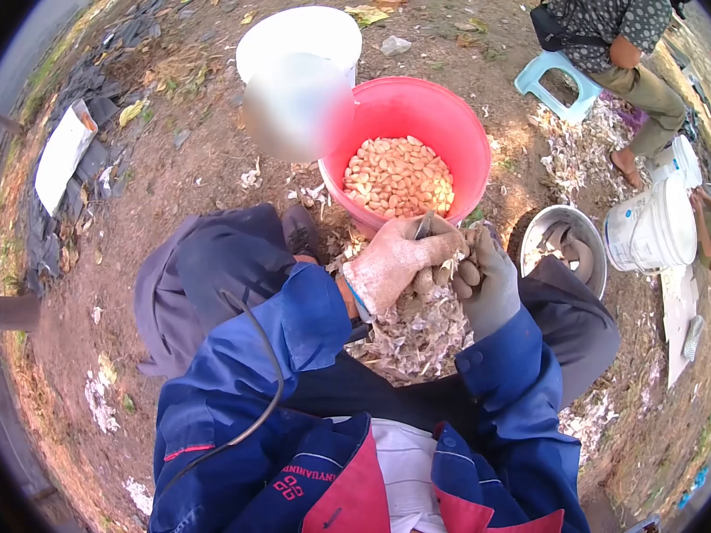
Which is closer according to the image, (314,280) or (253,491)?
(253,491)

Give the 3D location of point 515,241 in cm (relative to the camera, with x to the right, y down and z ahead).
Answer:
(49.1, -7.2, 74.0)

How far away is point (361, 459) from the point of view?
0.670ft

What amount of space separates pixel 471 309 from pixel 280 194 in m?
0.656

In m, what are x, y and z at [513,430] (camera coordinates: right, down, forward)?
(0.202, 0.218, 0.266)

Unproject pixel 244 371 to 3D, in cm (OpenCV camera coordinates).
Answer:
(-12.9, 12.1, 28.1)

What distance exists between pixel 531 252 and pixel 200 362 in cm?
87.3

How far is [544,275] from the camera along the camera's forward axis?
49.4 centimetres

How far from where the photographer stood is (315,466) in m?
0.196

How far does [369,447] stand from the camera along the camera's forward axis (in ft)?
0.744

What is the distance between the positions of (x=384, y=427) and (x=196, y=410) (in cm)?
23.2

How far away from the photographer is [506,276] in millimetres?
298

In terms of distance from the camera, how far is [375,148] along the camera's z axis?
2.062ft

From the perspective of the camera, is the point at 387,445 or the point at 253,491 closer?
the point at 253,491

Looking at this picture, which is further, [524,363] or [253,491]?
[524,363]

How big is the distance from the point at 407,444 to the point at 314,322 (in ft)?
0.624

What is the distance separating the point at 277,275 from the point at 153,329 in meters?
0.450

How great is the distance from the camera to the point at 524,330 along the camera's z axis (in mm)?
289

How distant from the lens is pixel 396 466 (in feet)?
0.796

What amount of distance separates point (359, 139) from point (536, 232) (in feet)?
1.972

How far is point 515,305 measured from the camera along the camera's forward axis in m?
0.294
